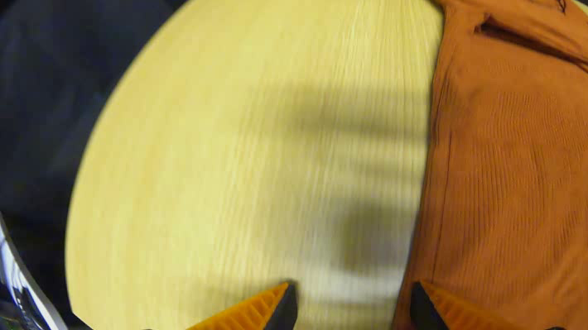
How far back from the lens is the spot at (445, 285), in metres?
About 0.109 metres.
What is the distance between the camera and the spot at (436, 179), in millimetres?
About 136 millimetres.
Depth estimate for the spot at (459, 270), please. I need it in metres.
About 0.110 metres.
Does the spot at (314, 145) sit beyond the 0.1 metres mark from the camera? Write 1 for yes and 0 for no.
1
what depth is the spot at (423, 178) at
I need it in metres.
About 0.141 metres.
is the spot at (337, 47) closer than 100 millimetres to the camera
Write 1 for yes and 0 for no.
0
